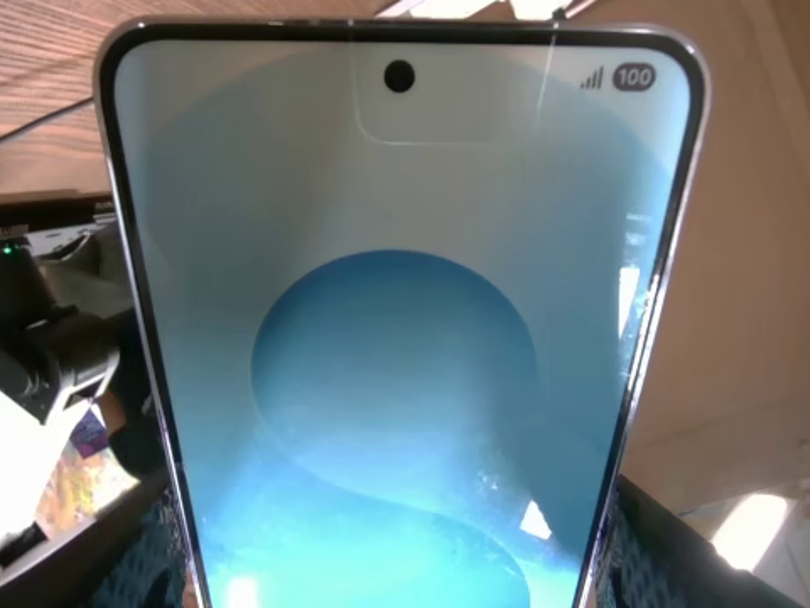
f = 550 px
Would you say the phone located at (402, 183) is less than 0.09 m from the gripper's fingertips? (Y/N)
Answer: Y
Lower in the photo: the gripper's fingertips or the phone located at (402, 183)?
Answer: the gripper's fingertips
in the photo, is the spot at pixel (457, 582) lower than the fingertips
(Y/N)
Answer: Y
